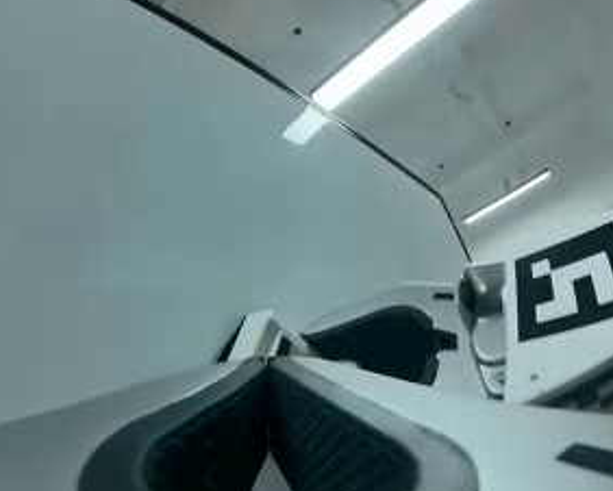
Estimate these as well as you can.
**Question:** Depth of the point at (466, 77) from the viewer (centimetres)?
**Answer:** 305.9

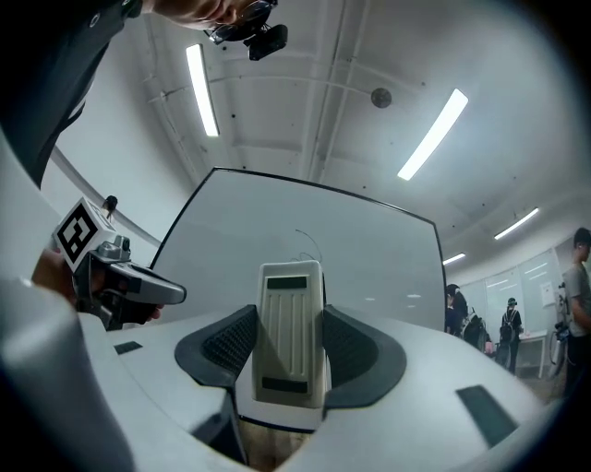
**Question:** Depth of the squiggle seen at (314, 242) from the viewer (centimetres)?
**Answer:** 48.7

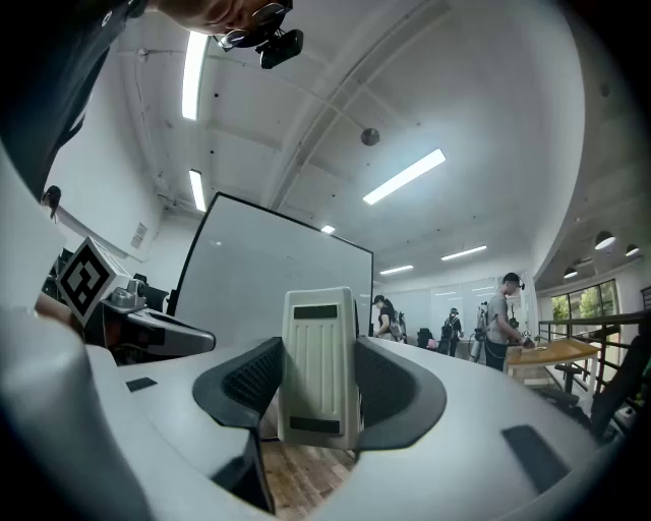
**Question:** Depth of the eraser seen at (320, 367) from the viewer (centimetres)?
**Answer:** 8.9

